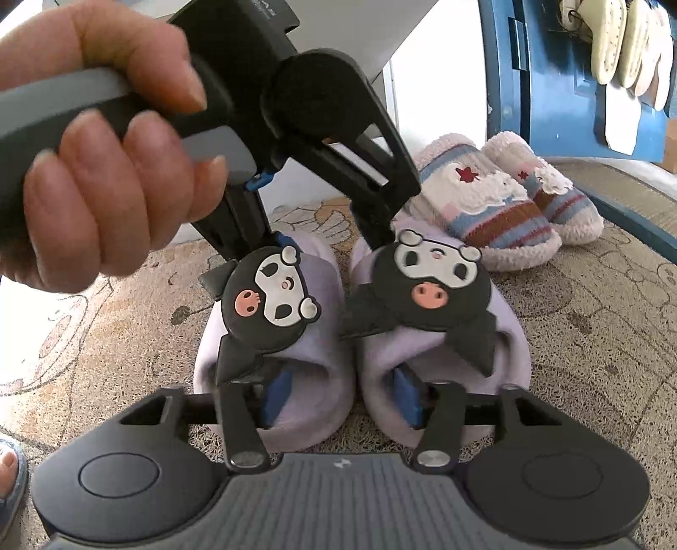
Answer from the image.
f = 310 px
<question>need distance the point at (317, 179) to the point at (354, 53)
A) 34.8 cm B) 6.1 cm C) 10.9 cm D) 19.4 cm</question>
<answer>D</answer>
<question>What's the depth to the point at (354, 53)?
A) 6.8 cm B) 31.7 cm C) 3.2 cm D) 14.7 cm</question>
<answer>B</answer>
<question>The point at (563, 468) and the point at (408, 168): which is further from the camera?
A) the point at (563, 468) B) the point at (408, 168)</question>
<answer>B</answer>
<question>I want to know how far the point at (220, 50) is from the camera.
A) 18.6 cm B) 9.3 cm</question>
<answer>B</answer>
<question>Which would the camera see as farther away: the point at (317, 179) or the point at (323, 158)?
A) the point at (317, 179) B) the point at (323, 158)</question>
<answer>A</answer>
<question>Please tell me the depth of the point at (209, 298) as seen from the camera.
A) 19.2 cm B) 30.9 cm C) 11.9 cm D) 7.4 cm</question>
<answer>B</answer>
